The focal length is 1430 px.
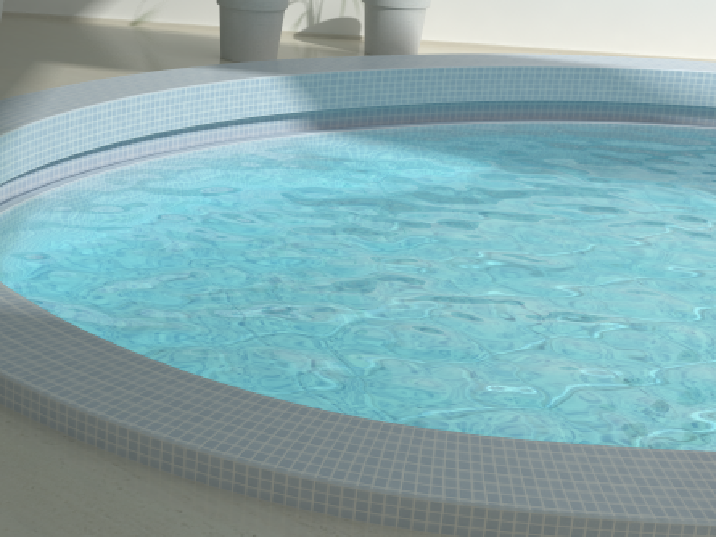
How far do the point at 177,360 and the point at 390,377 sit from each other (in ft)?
2.20

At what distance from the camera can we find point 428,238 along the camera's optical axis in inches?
235

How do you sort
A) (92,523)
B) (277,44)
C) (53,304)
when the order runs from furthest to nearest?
(277,44), (53,304), (92,523)

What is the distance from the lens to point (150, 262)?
17.5 ft

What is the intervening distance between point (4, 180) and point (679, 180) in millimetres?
3415

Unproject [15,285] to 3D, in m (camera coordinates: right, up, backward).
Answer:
(-1.21, -0.06, -4.98)

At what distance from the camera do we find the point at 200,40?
27.9ft

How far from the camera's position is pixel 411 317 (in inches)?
199

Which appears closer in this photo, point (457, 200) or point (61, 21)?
point (457, 200)

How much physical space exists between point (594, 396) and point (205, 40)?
464 cm

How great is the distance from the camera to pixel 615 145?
7.90 m

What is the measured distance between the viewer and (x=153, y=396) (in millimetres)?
3396

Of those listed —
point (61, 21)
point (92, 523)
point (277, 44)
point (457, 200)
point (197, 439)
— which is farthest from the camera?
point (61, 21)

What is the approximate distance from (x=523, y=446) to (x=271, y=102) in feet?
13.8

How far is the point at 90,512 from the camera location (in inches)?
118

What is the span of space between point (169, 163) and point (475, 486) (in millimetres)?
3910

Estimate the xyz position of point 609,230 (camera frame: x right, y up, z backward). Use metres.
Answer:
(1.08, 0.17, -6.31)

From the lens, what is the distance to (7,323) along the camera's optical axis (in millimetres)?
3737

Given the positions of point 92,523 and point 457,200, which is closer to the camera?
point 92,523

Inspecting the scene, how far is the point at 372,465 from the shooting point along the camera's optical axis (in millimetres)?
3172

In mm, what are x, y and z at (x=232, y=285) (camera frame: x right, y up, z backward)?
(-459, -62, -5194)

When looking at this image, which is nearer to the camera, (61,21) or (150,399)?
(150,399)

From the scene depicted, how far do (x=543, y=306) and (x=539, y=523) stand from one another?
229cm
